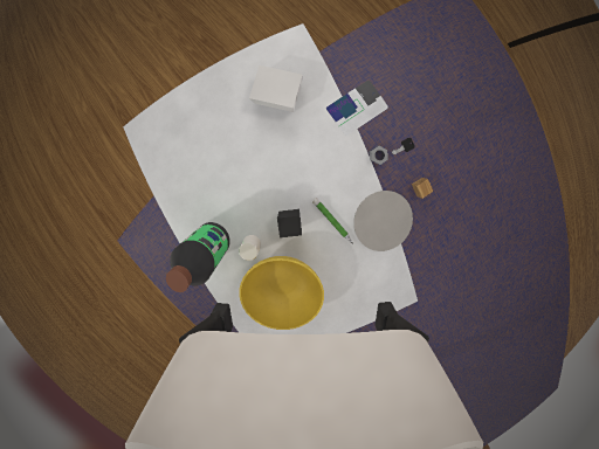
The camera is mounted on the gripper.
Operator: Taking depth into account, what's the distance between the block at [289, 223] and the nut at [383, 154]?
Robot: 18.0 cm.
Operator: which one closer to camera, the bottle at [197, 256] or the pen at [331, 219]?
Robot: The bottle.
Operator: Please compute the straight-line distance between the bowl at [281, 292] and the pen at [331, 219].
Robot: 15.9 cm.
